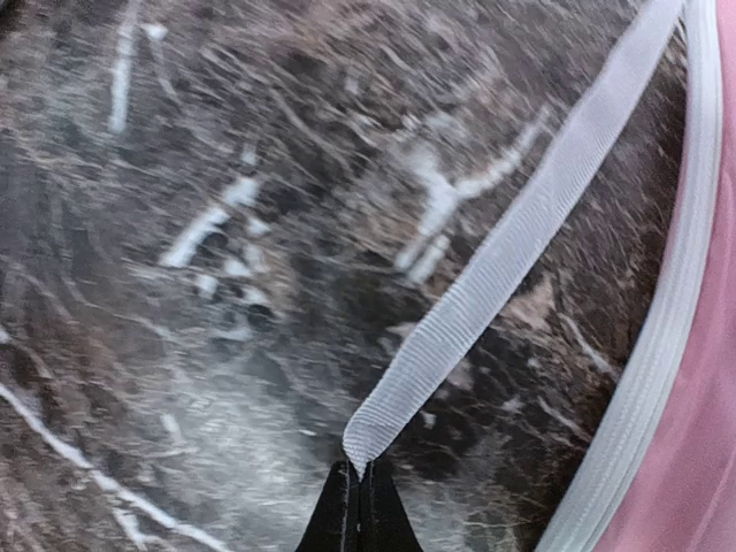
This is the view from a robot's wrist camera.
the spot at pixel (x=604, y=156) distance to camera: 4.1 inches
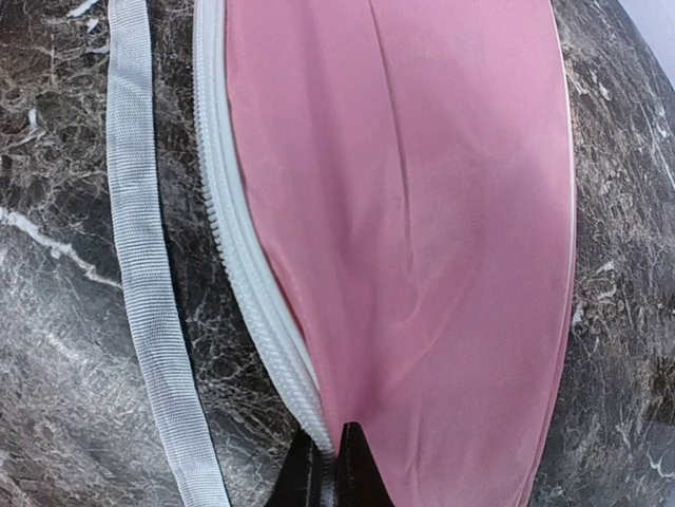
the spot at pixel (x=116, y=105) distance to camera: 4.6 inches
